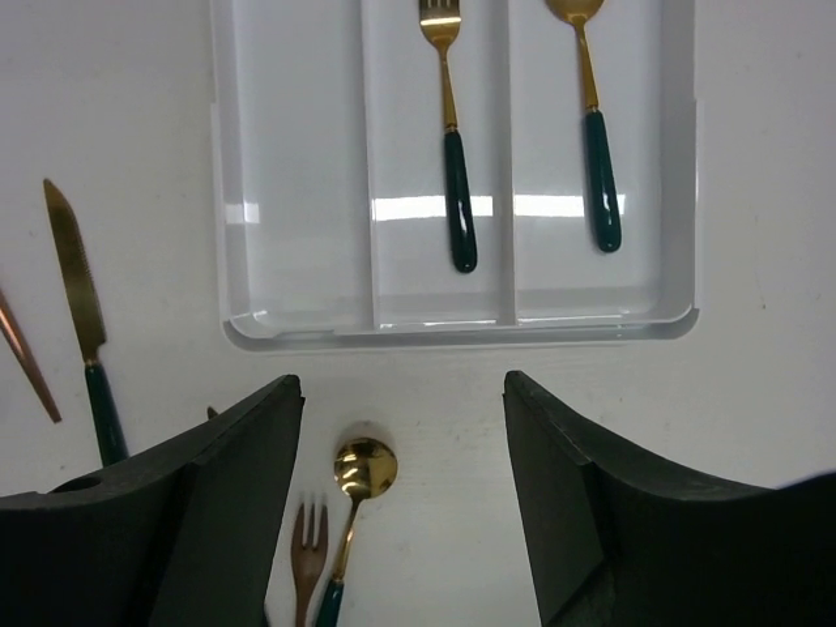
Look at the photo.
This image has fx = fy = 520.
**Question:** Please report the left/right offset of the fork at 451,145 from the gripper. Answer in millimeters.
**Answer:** 24 to the right

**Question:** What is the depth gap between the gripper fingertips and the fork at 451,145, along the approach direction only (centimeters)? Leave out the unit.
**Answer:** 19.4

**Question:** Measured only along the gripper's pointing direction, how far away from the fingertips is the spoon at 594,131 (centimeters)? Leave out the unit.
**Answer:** 20.4

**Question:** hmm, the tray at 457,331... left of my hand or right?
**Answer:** right

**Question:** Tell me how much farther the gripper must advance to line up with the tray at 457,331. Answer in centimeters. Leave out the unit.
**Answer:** 12.0

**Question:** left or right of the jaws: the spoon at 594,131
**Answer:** right

